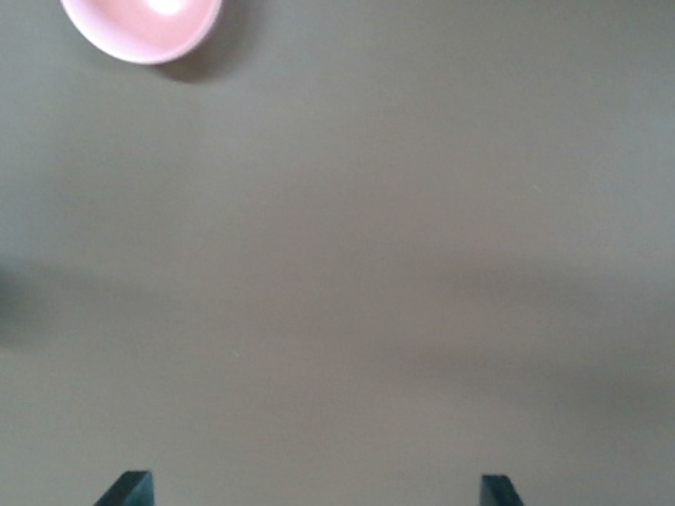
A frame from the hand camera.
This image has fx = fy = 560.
I'm trying to tell which is farther from the camera, the point at (201, 404) or the point at (397, 0). Reply in plain English.
Answer: The point at (201, 404) sits farther back.
depth of the point at (403, 341)
In m, please. Reply in plain English.
Answer: The point at (403, 341) sits about 0.550 metres away.
The point at (85, 240) is how far from the camera? In m, please. Reply in plain English.
Answer: Close to 0.561 metres.
